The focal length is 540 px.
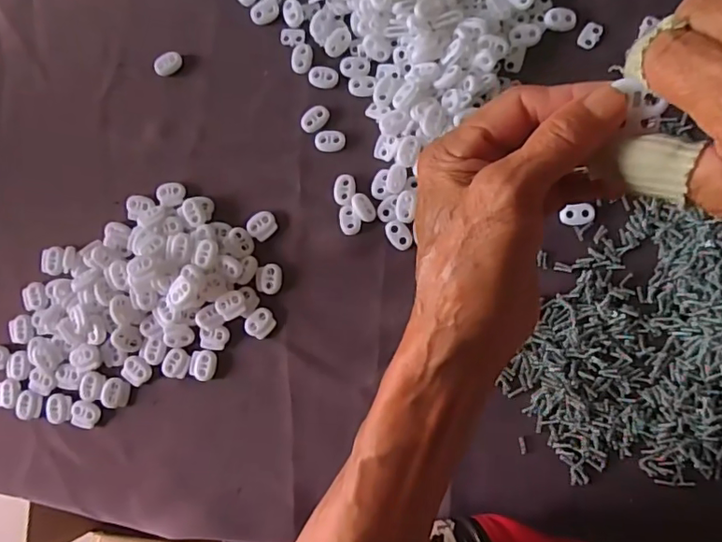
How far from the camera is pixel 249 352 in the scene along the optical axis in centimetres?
39.4

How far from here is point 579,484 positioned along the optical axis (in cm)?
35.8

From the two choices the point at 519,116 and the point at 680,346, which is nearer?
the point at 519,116

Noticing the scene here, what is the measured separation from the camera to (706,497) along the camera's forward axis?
344 mm

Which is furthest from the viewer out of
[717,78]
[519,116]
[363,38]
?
[363,38]

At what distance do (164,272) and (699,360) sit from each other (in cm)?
36.9

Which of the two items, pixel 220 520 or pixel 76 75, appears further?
pixel 76 75

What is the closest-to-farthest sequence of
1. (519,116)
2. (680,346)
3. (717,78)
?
(717,78) → (519,116) → (680,346)

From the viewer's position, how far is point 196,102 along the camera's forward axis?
42.2 centimetres

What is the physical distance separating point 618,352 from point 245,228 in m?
0.276

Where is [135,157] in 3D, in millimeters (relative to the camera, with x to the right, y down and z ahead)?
(-177, -89, 422)

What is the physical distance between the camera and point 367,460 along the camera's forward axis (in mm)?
238

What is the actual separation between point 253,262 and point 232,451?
0.455ft

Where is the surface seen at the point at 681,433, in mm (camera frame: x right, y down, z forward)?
(208, 105, 350)

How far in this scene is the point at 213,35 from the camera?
42.4cm

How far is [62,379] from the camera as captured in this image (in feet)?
1.332

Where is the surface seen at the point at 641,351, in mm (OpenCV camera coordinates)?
(188, 54, 361)

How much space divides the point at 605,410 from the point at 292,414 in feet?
0.703

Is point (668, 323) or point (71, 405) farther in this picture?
point (71, 405)

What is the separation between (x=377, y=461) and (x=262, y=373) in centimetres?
17.5

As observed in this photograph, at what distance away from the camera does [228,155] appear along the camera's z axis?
1.358ft

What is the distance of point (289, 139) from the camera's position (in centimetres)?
40.6

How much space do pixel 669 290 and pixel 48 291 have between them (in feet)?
1.469
